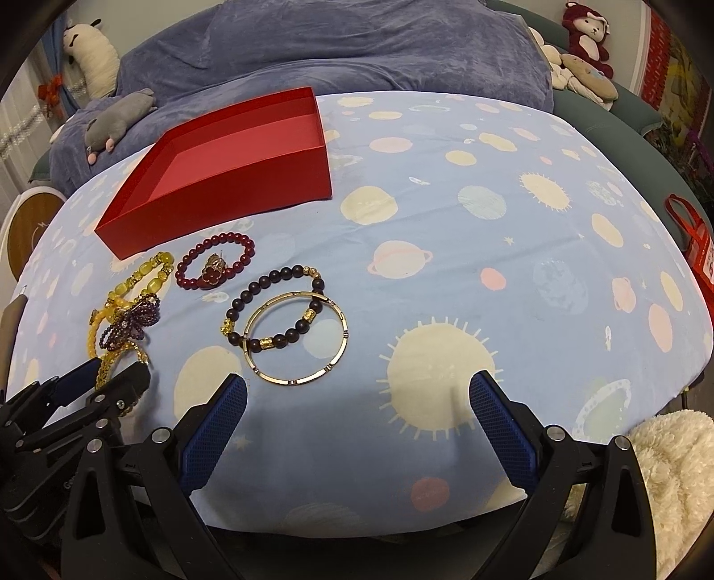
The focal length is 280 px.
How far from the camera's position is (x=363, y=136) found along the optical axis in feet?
0.955

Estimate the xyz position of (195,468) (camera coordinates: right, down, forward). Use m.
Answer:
(-0.050, 0.051, 0.062)

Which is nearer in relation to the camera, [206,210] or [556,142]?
[206,210]

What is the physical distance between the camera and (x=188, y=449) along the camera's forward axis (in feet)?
0.204

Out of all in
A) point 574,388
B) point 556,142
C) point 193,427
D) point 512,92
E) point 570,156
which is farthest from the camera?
point 512,92

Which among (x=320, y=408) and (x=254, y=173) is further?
(x=254, y=173)

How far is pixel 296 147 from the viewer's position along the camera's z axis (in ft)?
0.931

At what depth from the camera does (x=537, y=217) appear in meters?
0.207

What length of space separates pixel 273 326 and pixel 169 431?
102 millimetres

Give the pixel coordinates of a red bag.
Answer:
[695, 242]

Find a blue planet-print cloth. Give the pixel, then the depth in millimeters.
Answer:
(446,249), 188 millimeters

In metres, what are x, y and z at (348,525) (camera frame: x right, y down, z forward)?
(-0.005, 0.110, 0.102)

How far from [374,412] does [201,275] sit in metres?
0.163

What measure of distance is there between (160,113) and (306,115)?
997mm

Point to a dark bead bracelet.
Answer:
(272, 285)

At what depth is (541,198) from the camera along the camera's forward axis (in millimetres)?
222

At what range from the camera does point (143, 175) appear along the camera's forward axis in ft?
0.818

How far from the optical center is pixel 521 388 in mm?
132

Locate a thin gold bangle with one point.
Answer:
[303, 379]

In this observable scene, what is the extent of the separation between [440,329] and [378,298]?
0.042m

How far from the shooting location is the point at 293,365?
0.150 meters
